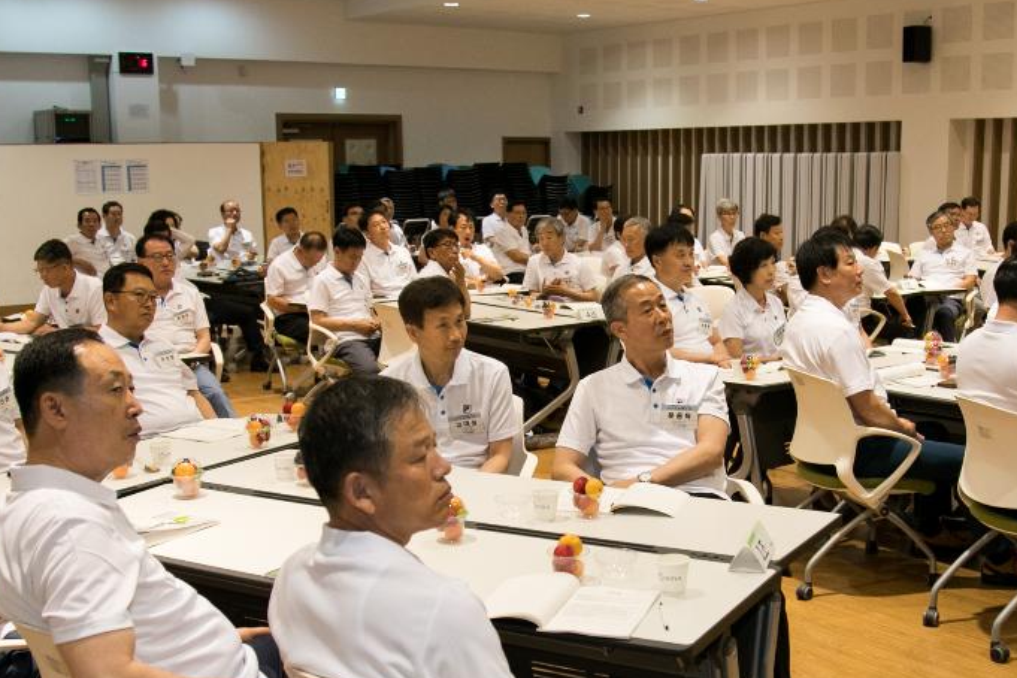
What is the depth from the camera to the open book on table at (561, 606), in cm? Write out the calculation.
Edge pixels: (491, 592), (644, 618)
Real size across the view ≈ 33.8 cm
Size in pixels = √((644 - 491)² + (618 - 592)²) = 155 px
Focal length ≈ 1270 px
Distance = focal length · real size / size in pixels = 1270 · 33.8 / 155 = 276.9 cm
